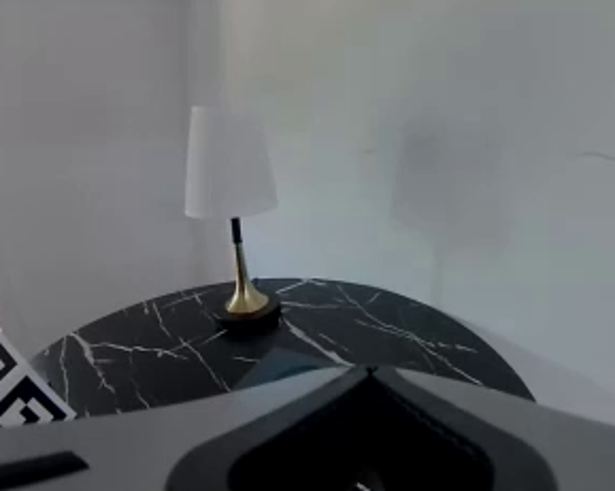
Who is nearer to the camera, pixel (269, 247) or pixel (554, 207)? Return JSON.
=> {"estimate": "pixel (554, 207)"}
Can you tell how far pixel (413, 283) is from the camera in inches? Return JSON.
=> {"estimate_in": 24.1}
Is pixel (150, 279) farther from the camera than pixel (413, 215)? Return JSON.
=> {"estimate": true}
Which of pixel (384, 7) or pixel (567, 73) is the shorter distance from the camera? Return JSON.
=> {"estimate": "pixel (567, 73)"}
Say how far pixel (413, 215) is from pixel (554, 207). Measure in inches. Return JSON.
=> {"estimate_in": 10.1}
Estimate the true distance between pixel (384, 7) and pixel (269, 247). Measure in inches. Return JSON.
=> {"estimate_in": 30.4}
Length of the straight line joining pixel (150, 279) and pixel (567, 73) in inches? Return JSON.
=> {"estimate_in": 74.9}
